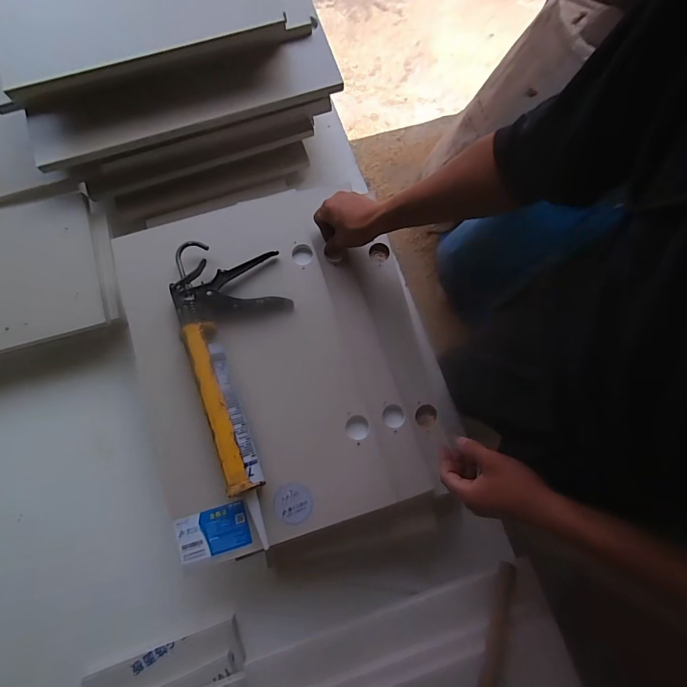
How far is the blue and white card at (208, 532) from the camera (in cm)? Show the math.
Opposite edges: (177, 542), (249, 520)
True size ≈ 10.7 cm
Size in the image = √((249 − 177)² + (542 − 520)²) = 75 px
Focal length ≈ 390 px
Depth = focal length × true size / size in the image = 390 × 10.7 / 75 = 55.6 cm
